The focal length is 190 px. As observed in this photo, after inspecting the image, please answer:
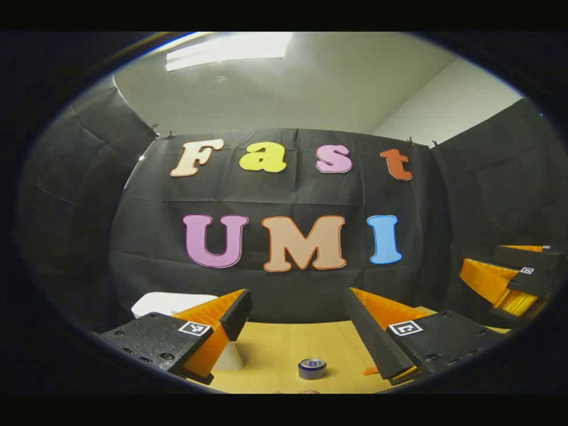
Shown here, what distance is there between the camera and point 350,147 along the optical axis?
898 mm

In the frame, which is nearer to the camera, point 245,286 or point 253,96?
point 245,286

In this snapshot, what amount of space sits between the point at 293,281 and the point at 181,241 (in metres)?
0.542

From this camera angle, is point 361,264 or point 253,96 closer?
point 361,264

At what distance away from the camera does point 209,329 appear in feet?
0.236

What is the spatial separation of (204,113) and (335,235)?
92.17 inches

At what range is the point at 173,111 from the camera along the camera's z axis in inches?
72.35

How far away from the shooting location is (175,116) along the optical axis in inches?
76.22

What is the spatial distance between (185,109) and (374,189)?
97.03 inches

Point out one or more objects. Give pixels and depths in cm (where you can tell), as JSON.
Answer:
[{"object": "wooden desktop", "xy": [289, 349], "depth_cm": 49.5}, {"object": "white garbage bin", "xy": [170, 303]}, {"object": "pop can", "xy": [312, 368]}]

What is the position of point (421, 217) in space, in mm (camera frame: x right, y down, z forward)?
(600, 21, 659)

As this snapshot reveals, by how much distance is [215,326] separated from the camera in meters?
0.081

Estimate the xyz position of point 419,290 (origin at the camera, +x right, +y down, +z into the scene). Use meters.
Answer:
(0.559, 0.373, 0.564)

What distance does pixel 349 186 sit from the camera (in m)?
0.790

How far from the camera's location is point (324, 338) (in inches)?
22.12

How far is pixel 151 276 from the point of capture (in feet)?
2.336

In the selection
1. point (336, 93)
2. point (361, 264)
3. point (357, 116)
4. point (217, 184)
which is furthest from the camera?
point (357, 116)

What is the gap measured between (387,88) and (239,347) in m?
2.563
